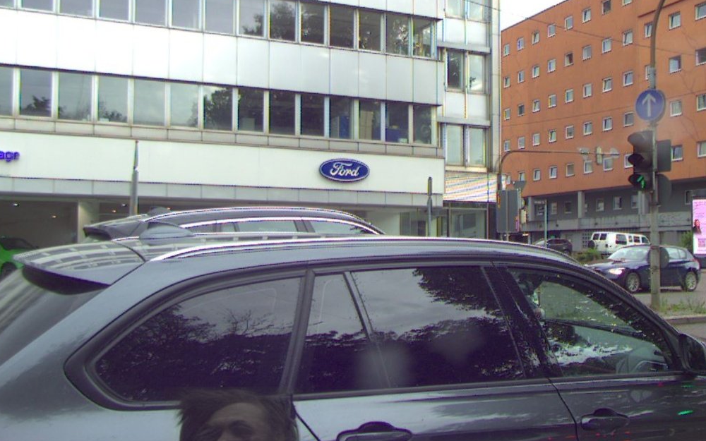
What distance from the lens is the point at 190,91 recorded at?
26.5m

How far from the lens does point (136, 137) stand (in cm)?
2405

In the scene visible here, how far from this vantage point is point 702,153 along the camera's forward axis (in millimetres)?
61846

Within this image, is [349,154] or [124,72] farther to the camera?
[349,154]

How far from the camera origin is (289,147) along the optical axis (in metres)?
26.4

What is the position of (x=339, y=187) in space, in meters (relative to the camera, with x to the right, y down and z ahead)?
(-0.56, -1.24, 27.20)

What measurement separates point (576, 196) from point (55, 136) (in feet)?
207

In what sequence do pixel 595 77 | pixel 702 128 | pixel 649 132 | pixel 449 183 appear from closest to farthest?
pixel 449 183 → pixel 702 128 → pixel 649 132 → pixel 595 77

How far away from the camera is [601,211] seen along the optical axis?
237 ft

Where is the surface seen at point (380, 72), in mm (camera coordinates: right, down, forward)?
(1087, -5773, 28278)

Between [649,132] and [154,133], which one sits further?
[649,132]

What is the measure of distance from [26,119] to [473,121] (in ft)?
66.9

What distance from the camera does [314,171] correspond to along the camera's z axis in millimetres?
26725

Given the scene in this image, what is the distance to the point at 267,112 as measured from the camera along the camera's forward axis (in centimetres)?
3128

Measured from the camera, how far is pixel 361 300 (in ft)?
10.7

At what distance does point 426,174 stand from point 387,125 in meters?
4.36

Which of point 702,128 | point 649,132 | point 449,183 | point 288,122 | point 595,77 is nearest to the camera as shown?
point 288,122

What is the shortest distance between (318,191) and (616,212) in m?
51.6

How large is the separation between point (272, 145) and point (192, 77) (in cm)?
376

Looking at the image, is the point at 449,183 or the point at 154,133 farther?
the point at 449,183

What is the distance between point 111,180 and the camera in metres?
23.7

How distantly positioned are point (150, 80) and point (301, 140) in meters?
6.58

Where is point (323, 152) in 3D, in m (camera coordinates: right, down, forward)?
(-1.17, -2.56, 26.94)
